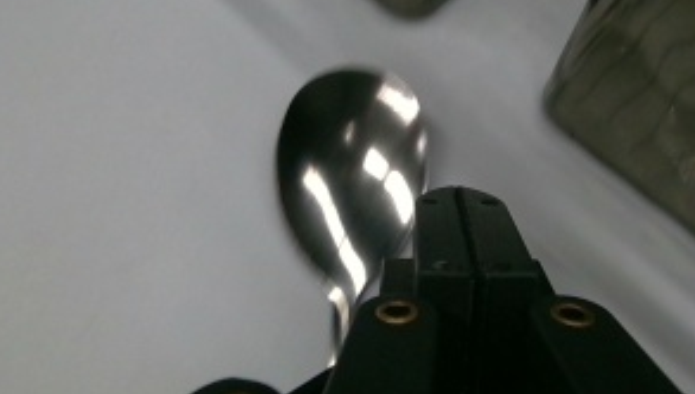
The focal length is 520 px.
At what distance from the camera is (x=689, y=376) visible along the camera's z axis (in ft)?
0.357

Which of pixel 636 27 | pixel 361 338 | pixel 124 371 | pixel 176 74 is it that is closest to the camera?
pixel 361 338

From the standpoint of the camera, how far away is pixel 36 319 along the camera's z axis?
0.122 metres

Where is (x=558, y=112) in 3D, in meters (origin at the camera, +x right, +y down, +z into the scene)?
(0.056, -0.022, 0.131)

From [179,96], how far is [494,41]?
0.294 feet

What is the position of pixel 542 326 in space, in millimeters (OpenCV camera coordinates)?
(25, 17, 64)

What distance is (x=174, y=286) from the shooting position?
0.123m

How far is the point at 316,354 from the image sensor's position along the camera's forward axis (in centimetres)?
11.6

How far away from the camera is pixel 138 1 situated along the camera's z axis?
0.513ft

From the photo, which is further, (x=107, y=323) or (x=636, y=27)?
(x=107, y=323)

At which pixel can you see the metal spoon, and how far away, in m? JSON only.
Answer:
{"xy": [359, 183], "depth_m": 0.110}

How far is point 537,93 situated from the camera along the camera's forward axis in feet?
0.455

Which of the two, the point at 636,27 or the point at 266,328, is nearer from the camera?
the point at 636,27

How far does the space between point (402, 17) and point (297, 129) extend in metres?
0.056

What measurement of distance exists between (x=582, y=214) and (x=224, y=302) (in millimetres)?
89

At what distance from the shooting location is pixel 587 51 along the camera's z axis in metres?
0.111

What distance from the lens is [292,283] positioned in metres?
0.122
